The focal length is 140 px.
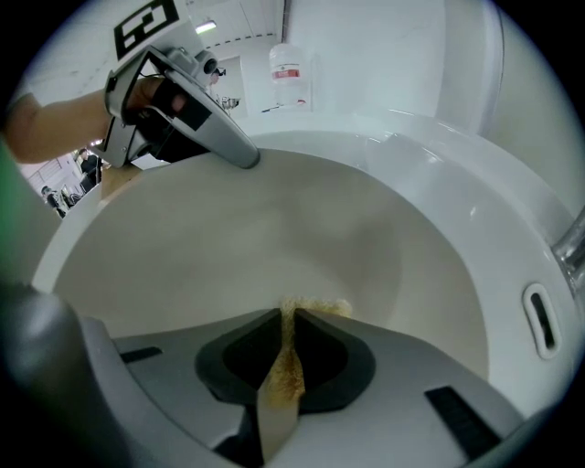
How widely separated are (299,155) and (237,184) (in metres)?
0.066

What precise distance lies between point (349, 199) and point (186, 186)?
155 mm

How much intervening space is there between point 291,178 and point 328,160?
1.57 inches

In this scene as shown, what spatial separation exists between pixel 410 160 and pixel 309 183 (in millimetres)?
114

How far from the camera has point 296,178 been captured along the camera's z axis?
129mm

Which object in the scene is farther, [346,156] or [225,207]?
[346,156]

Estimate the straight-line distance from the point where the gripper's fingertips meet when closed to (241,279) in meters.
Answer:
0.046

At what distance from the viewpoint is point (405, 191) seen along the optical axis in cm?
12.0

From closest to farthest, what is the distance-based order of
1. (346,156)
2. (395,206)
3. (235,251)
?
(395,206) < (235,251) < (346,156)

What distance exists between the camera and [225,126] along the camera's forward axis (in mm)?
85

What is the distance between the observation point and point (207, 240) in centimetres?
12.5

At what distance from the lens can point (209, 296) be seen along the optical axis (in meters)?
0.118

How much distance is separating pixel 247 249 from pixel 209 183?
7.5 cm

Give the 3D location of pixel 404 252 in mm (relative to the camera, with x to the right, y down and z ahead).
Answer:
(101, 13, 102)

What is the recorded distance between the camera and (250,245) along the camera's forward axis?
0.451 feet

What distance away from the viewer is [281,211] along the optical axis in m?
0.140

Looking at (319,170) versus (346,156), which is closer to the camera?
(319,170)

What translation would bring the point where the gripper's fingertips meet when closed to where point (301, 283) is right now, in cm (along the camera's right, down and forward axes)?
(1.8, -0.7, 2.7)

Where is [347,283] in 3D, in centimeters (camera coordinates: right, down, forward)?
(5.7, 4.6, 12.9)

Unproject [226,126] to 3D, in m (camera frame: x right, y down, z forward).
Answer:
(-0.050, -0.087, 0.086)

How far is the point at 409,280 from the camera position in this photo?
9.6 centimetres

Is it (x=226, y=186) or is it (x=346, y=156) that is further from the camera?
(x=346, y=156)

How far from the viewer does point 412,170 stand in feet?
0.354

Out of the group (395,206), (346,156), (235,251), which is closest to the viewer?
(395,206)

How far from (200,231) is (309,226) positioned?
0.360 feet

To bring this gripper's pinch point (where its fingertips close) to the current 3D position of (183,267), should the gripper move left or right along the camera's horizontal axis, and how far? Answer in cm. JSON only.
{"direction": "left", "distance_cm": 9.9}
